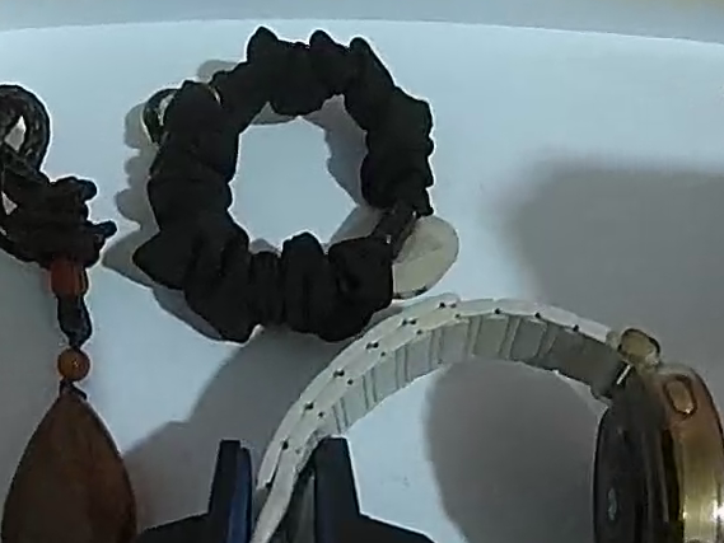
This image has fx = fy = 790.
- So to get the gold-rimmed round wristwatch @ column 664, row 469 to the black fabric scrunchie @ column 233, row 285, are we moving it closer to the camera or farther from the camera?
= farther
- Is the black fabric scrunchie @ column 233, row 285 over 2 centimeters wide? True or false?
= true
- What camera-frame translation would place the black fabric scrunchie @ column 233, row 285 exactly where the brown teardrop stone @ column 71, row 515 is (left/right, up/down, forward/back)? Use centimetres.
= 2.6 left, then 3.8 down, then 2.0 back
- Which way across the photo must the brown teardrop stone @ column 71, row 515 be dragged so that it reaches the gold-rimmed round wristwatch @ column 664, row 469? Answer right or left.
= right
- The gold-rimmed round wristwatch @ column 664, row 469 stays where it is. Does the black fabric scrunchie @ column 233, row 285 need to move up or down in the image to get there?
= down
